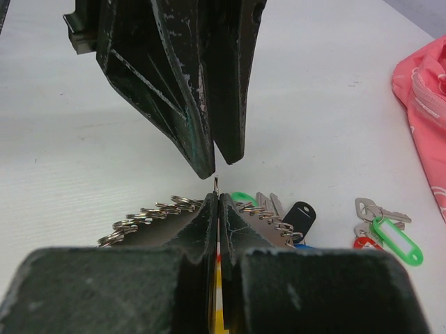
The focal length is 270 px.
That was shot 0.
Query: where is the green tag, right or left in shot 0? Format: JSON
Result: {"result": "right"}
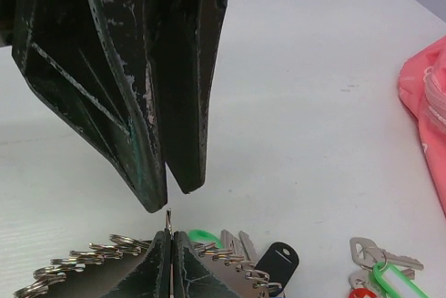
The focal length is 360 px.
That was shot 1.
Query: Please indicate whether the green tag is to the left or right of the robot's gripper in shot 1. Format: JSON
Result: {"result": "right"}
